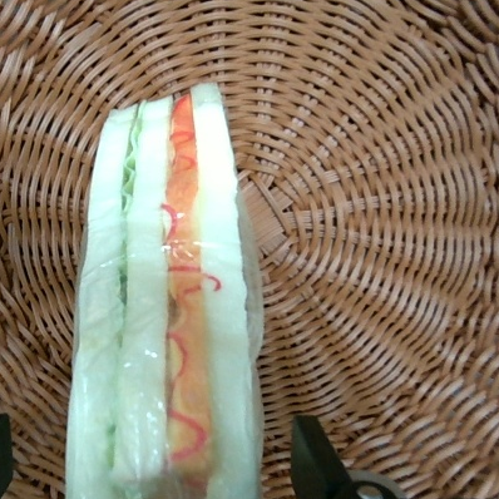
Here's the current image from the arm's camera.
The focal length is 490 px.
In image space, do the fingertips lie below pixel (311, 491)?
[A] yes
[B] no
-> [B]
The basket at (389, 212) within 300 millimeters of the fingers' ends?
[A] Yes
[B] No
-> [A]
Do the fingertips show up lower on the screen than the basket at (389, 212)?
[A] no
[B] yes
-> [B]
